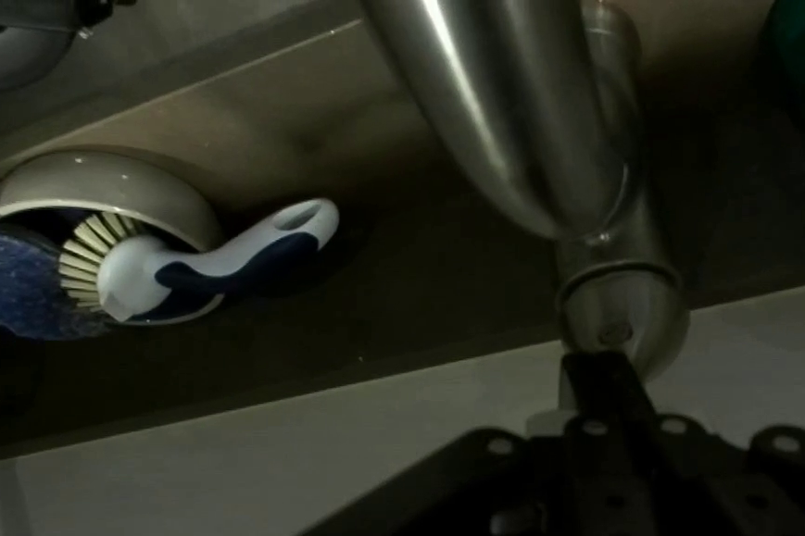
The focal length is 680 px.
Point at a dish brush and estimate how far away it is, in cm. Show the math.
Location: (123, 271)
Opposite edges: (58, 270), (314, 254)
Size in pixels = √((314 − 58)² + (270 − 254)²) = 256 px
Physical size ≈ 14.0 cm
Distance = focal length × physical size ÷ size in pixels = 680 × 14.0 ÷ 256 = 37.2 cm
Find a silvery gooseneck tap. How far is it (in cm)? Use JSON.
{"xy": [514, 66], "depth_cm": 11.2}
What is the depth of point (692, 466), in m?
0.12
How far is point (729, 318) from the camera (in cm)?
35.6
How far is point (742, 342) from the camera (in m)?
0.35
